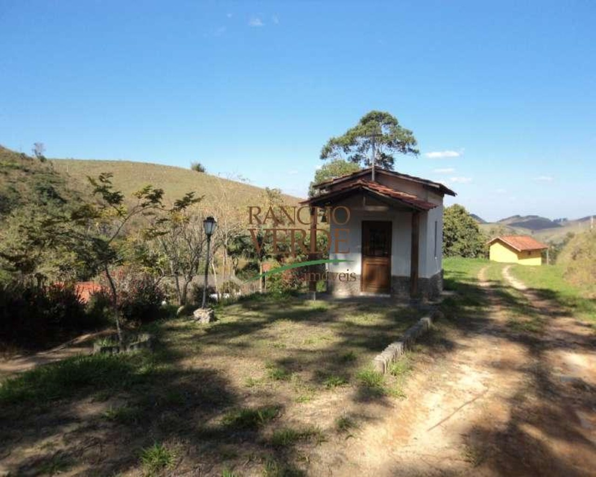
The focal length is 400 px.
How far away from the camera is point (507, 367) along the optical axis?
6.19 meters

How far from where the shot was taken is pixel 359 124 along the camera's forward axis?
32.2m

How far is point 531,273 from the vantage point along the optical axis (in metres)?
20.3

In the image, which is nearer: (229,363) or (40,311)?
(229,363)

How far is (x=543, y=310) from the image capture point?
36.0 ft

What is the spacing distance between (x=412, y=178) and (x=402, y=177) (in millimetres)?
295

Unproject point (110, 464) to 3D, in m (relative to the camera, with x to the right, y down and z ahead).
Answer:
(-1.55, 1.86, 3.27)

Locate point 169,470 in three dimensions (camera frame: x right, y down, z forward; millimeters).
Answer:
(-1037, 1872, 3205)

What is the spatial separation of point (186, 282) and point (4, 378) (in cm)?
772

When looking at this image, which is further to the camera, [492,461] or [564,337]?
[564,337]

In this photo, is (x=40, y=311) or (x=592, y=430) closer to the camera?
(x=592, y=430)

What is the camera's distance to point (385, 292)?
11562 millimetres

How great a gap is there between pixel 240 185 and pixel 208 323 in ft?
129

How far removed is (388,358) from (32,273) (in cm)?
1005

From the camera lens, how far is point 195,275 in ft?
62.2

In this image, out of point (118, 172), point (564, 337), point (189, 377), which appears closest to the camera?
point (189, 377)

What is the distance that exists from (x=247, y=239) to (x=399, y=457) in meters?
18.3

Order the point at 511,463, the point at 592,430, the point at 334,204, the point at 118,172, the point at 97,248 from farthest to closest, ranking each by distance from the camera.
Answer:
the point at 118,172 → the point at 334,204 → the point at 97,248 → the point at 592,430 → the point at 511,463

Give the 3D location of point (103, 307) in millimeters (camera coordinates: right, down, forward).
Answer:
(-5114, 1815, 10406)

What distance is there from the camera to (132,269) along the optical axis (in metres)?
11.2

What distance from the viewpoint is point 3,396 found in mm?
4566

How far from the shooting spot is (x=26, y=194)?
80.7 feet

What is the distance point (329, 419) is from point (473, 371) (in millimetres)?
2986
